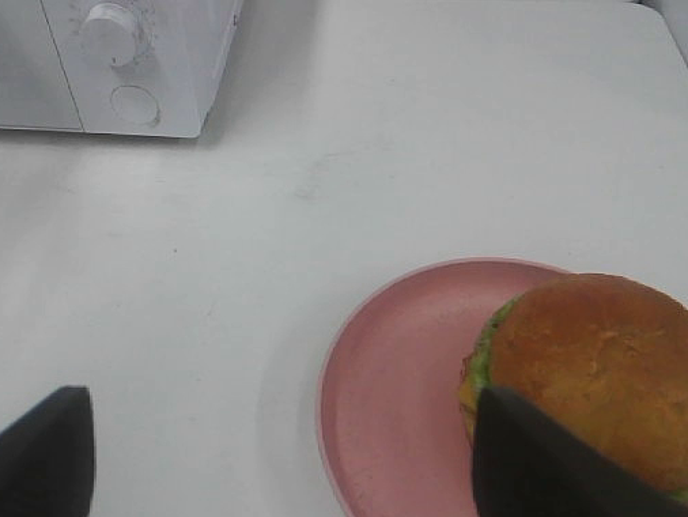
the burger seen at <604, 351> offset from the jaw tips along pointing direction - 0.142 m.
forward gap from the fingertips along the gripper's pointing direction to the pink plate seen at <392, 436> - 0.200 m.
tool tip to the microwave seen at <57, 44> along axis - 0.396 m.
